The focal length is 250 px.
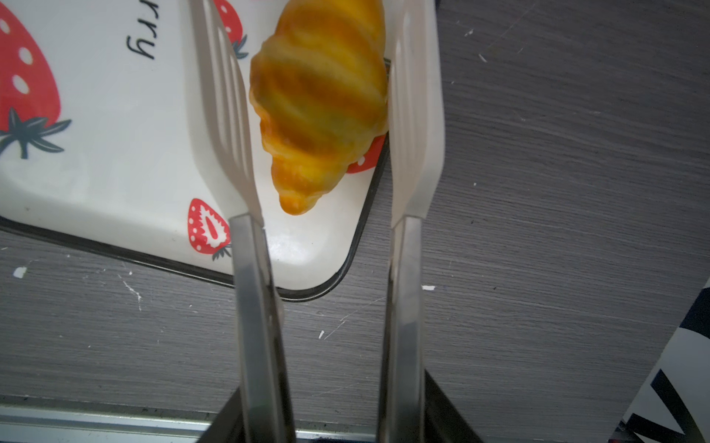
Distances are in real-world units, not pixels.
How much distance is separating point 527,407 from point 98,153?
0.44 metres

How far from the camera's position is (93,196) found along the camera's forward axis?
0.562 ft

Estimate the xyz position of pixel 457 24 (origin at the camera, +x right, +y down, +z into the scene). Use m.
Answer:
(0.076, -0.121, 0.162)

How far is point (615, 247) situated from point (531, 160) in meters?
0.12

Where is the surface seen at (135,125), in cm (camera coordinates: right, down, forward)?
(-13.4, -5.9, 16.1)

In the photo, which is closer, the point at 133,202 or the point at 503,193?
the point at 133,202

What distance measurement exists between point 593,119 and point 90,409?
48.4 centimetres

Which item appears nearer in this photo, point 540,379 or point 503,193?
point 503,193

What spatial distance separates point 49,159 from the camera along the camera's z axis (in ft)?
0.53

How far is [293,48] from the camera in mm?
120

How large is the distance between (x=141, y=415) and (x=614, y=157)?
46.0cm

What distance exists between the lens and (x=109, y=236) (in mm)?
171

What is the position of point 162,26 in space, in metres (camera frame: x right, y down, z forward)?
(-0.106, -0.110, 0.147)

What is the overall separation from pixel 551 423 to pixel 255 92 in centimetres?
41.4

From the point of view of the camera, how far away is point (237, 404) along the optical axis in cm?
7.6

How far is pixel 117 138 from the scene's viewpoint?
16.2 cm

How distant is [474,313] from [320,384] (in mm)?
157

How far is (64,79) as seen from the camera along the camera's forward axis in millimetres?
151

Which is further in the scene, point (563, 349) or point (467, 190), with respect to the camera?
point (563, 349)

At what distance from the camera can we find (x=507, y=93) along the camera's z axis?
17.6 centimetres

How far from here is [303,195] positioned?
0.15 meters

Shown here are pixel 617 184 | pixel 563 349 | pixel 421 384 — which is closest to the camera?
pixel 421 384

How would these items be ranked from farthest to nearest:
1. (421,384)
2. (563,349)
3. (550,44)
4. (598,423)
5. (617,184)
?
(598,423)
(563,349)
(617,184)
(550,44)
(421,384)
